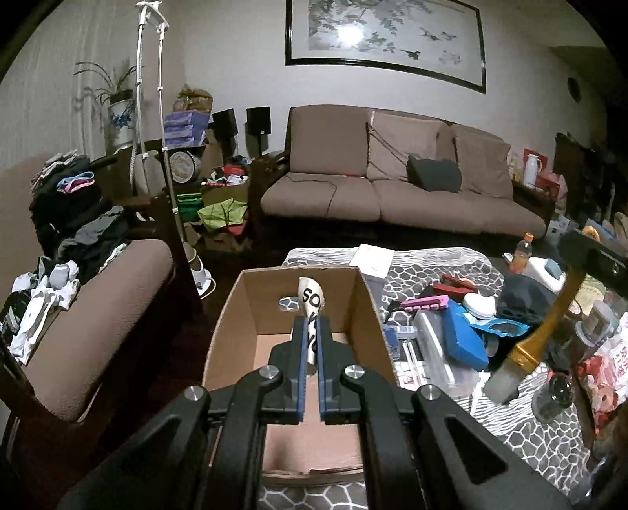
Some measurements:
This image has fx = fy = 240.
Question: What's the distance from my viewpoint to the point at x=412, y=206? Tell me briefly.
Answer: Maybe 115.4 cm.

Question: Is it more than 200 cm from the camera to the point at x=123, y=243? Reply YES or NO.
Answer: NO

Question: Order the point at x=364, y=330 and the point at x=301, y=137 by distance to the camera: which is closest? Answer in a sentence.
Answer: The point at x=364, y=330 is in front.

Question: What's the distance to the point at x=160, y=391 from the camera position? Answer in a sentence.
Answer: It's roughly 70.3 cm from the lens.

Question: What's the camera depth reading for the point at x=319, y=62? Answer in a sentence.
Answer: Its depth is about 138.8 cm.

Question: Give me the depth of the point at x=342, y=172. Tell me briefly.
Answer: Around 156.2 cm.

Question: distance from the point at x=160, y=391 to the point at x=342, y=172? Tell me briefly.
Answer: roughly 161.0 cm

